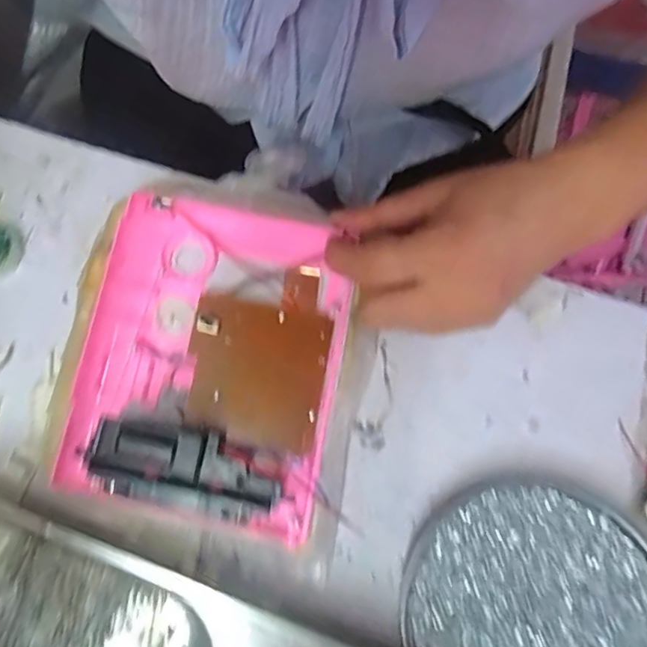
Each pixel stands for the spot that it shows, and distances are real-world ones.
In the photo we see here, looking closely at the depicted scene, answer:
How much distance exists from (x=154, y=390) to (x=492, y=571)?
204mm

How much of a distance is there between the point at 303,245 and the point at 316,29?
0.368ft

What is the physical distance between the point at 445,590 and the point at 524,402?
113 mm

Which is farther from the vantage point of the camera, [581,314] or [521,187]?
[581,314]

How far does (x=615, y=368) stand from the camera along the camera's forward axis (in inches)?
14.01

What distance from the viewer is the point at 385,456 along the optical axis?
13.07 inches

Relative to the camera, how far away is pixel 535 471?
1.088ft

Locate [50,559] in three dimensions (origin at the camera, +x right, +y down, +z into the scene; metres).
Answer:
(-0.150, 0.128, 0.299)

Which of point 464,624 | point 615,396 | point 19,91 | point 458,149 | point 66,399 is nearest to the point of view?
point 66,399

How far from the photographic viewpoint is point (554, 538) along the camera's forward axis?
1.058 feet

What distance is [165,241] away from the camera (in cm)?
30.6

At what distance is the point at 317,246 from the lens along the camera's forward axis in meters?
0.315

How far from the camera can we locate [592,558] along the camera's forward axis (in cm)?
31.9

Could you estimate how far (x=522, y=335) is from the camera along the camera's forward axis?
35.0 centimetres

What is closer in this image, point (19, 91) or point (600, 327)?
point (600, 327)

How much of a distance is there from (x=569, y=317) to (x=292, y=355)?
0.175 meters

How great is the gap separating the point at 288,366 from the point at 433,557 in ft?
0.417

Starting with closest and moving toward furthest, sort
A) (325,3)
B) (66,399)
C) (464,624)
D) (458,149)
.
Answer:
(325,3) < (66,399) < (464,624) < (458,149)

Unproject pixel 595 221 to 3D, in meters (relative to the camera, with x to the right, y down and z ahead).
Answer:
(0.136, -0.054, 0.299)

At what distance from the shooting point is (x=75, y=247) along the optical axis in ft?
1.106

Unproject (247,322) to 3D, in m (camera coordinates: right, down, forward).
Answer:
(-0.042, -0.001, 0.299)

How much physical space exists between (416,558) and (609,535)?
99mm

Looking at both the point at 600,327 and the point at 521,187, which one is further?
the point at 600,327
